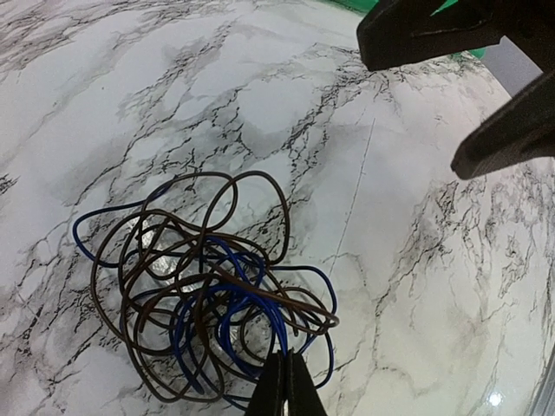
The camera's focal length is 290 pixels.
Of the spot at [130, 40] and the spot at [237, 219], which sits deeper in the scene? the spot at [130, 40]
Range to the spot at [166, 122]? 15.6 cm
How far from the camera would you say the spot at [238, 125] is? 16.8 cm
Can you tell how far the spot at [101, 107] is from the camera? 14.7 cm
